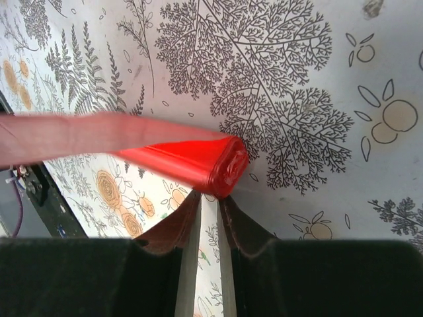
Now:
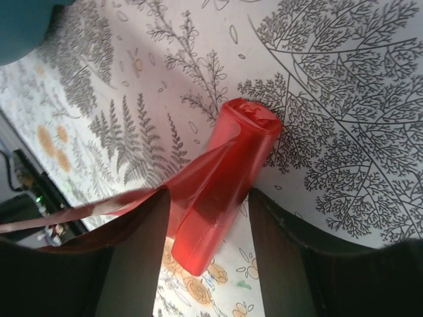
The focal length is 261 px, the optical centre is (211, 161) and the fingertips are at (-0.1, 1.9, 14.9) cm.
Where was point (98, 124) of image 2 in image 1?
[52, 56]
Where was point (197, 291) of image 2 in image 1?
[132, 227]
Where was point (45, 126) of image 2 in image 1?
[10, 61]
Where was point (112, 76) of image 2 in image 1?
[62, 4]
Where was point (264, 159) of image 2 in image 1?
[181, 86]
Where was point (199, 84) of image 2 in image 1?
[131, 10]
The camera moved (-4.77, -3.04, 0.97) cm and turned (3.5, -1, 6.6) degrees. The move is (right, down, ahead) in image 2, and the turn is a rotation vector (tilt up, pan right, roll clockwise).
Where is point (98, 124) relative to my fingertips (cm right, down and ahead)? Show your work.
Same point in image 1: (52, 56)
Lens distortion: small
Corrected for the turn = (52, 56) rotated by (-3.5, 1, -6.6) degrees = (52, 93)
Disparity in x = 52 − 98 = -46 px
Pixels from centre = 52 − 211 = -159 px
Depth = (focal length × move right − pixels from centre × move ahead) ÷ disparity = (261 × (-4.77) − (-159) × 0.97) ÷ (-46) = (-1244.97 − (-154.23)) ÷ (-46) = -1090.74 ÷ (-46) = 23.7 cm
Right of the camera = (x − centre x) × depth ÷ focal length = (98 − 211) × 23.7 ÷ 261 = -10.3 cm
Down from the camera = (y − centre y) × depth ÷ focal length = (124 − 161) × 23.7 ÷ 261 = -3.4 cm
From the fingertips = (right, down, depth) − fingertips = (-10.3, -3.4, 23.7) − (-0.1, 1.9, 14.9) = (-10.2, -5.3, 8.8) cm
If I closed now, would that point be between the fingertips? no
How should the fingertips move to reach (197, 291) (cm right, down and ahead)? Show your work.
Same point in image 1: (132, 227)
Lens distortion: small
Corrected for the turn = (132, 227) rotated by (-3.5, 1, -6.6) degrees = (145, 252)
Disparity in x = 145 − 197 = -52 px
Pixels from centre = 145 − 211 = -66 px
Depth = (focal length × move right − pixels from centre × move ahead) ÷ disparity = (261 × (-4.77) − (-66) × 0.97) ÷ (-52) = (-1244.97 − (-64.02)) ÷ (-52) = -1180.95 ÷ (-52) = 22.7 cm
Right of the camera ≈ -1.3 cm
Down from the camera ≈ 11.5 cm
From the fingertips = (right, down, depth) − fingertips = (-1.3, 11.5, 22.7) − (-0.1, 1.9, 14.9) = (-1.2, 9.6, 7.8) cm
If I closed now, would that point be between the fingertips? no
